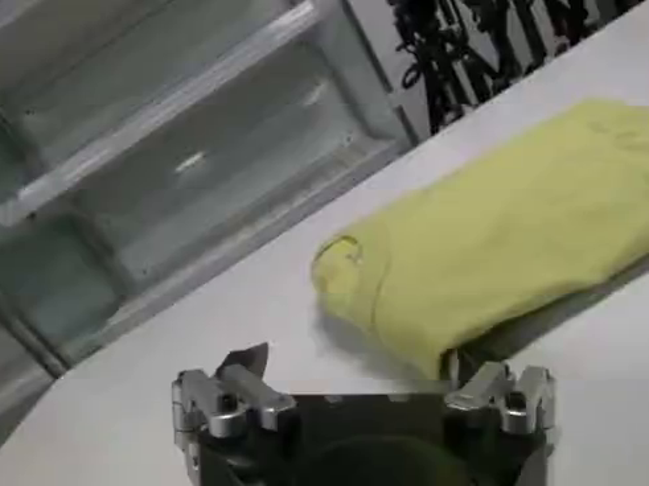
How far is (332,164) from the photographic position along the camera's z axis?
1265 mm

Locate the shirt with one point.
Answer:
(542, 217)

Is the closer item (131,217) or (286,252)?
(286,252)

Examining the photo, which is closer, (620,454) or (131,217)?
(620,454)

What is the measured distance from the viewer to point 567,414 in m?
0.163

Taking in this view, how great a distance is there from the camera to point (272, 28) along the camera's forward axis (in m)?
0.978

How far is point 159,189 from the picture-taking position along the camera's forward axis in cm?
139.7

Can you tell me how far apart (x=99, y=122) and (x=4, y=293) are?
63.1cm

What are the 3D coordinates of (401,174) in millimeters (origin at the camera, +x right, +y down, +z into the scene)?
(99, -87, 560)

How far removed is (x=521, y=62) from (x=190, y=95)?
0.886 meters

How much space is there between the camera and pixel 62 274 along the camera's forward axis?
4.172ft

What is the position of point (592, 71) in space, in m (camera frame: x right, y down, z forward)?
(0.302, -0.192, 0.483)

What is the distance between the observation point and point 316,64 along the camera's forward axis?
4.451 ft

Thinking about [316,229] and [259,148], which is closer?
[316,229]

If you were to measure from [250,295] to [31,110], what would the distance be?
1250mm

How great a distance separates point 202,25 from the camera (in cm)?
134.3

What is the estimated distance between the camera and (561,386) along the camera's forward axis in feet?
0.573

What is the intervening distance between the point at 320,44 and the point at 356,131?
0.284 metres
